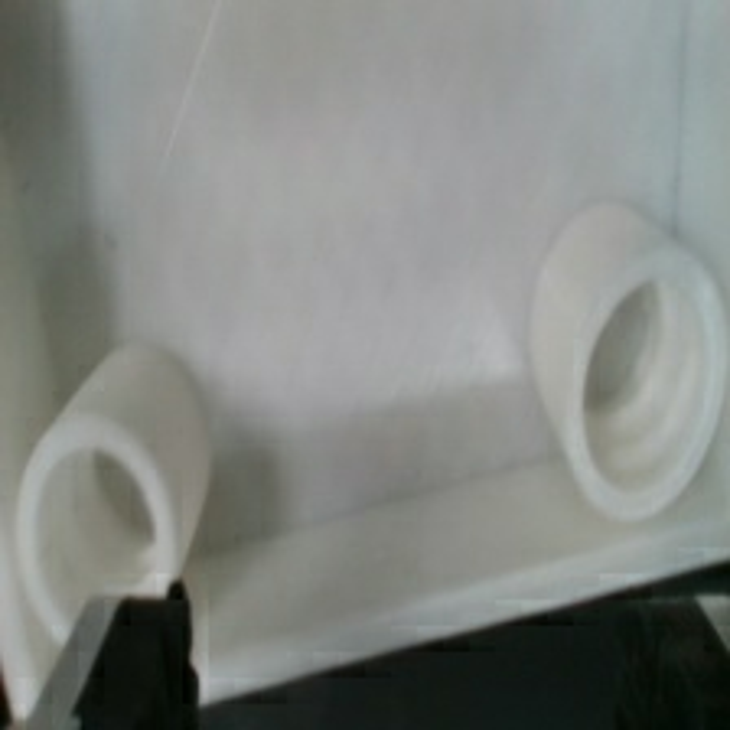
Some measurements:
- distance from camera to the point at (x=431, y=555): 122 millimetres.
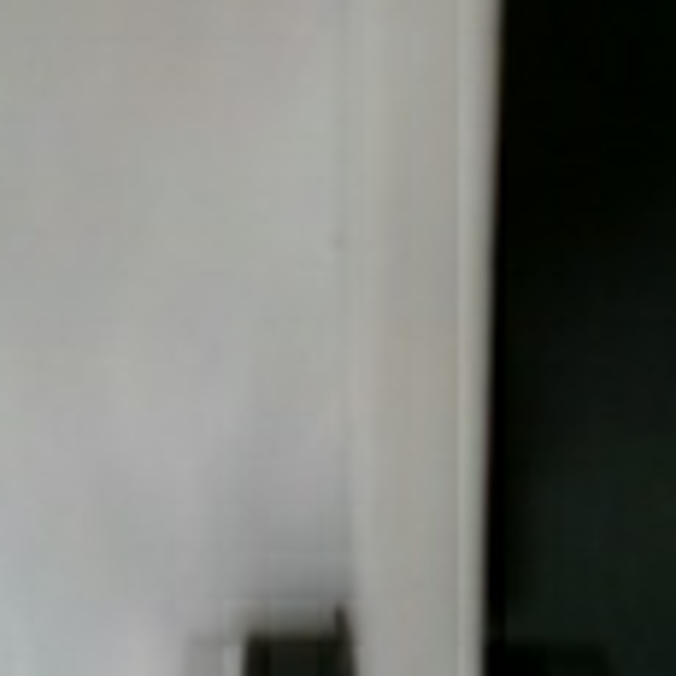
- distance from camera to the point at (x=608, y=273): 88 millimetres.
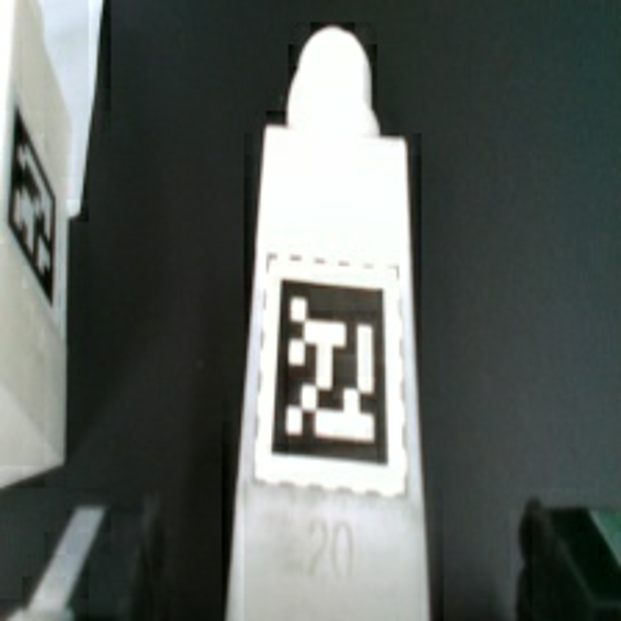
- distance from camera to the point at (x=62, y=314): 110 millimetres.
